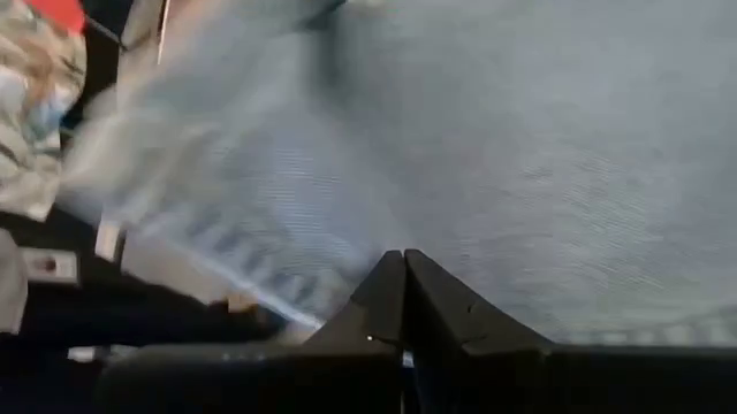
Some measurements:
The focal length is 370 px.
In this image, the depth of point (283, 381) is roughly 0.034 m.
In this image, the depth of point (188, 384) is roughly 0.035 m.
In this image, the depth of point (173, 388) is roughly 0.035 m.
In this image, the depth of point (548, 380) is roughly 0.036 m.
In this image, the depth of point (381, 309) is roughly 0.067 m.
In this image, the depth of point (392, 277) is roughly 0.082 m.
